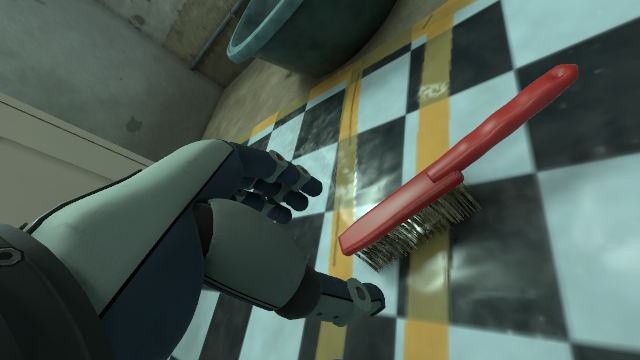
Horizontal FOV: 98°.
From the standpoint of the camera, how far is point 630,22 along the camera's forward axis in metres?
0.278

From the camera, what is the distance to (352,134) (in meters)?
0.533

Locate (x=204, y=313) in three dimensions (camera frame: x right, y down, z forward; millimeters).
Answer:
(-263, 304, 639)

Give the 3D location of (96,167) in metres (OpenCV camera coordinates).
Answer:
(-0.573, -0.032, 0.719)

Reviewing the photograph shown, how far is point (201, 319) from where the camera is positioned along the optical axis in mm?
637

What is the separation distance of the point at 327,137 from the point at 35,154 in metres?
0.680

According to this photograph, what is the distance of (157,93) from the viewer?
1430mm

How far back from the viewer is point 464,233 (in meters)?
0.303

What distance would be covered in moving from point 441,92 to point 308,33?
0.317 m

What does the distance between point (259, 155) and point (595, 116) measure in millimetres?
319

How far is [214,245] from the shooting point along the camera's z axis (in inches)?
2.91

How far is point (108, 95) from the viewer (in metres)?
1.279

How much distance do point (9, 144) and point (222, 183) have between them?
0.851 m

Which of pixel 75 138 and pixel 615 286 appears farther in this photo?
pixel 75 138

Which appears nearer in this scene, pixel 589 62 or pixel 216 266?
pixel 216 266

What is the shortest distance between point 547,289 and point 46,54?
1.721 metres

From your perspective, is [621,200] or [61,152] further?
[61,152]

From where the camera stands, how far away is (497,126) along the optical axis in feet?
0.830

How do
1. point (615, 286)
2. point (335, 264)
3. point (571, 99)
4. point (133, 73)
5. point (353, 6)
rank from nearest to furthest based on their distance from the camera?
point (615, 286), point (571, 99), point (335, 264), point (353, 6), point (133, 73)

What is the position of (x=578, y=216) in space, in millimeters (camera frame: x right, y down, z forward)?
(222, 31, 240)

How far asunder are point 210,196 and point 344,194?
394 millimetres

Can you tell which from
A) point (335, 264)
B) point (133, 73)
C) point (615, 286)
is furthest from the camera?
point (133, 73)

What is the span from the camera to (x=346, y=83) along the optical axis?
63.9 cm
